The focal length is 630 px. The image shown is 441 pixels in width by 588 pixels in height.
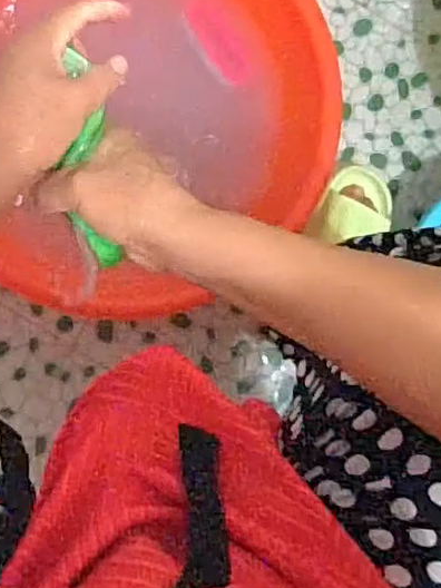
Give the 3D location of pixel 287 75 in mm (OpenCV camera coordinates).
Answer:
(77, -253, 712)

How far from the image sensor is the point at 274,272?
1.184 feet

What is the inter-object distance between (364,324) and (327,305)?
20 mm

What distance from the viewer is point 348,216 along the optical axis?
803mm

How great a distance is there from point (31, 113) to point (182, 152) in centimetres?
49.0

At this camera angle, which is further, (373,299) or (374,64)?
(374,64)

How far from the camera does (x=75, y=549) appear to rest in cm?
42.2

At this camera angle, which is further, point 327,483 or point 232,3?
point 232,3

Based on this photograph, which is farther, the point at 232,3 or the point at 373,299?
the point at 232,3

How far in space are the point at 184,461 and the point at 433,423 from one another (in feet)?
0.635

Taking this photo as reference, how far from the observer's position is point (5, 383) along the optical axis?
800mm

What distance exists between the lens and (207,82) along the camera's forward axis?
30.17 inches

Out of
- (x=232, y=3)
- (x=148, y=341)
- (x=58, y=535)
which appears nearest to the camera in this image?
(x=58, y=535)

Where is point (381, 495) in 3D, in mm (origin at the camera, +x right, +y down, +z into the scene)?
(95, 118, 446)

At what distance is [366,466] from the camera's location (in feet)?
1.471

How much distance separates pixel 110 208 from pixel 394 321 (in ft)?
0.535

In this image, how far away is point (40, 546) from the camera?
0.429 meters

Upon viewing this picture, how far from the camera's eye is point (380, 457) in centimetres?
44.4

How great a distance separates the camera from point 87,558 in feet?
1.373

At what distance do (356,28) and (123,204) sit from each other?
641 mm

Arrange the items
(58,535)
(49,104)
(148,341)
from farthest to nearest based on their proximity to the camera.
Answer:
(148,341) > (58,535) > (49,104)

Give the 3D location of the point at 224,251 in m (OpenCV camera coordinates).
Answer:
(0.001, -0.026, 0.366)

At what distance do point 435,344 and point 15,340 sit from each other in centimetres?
58.6
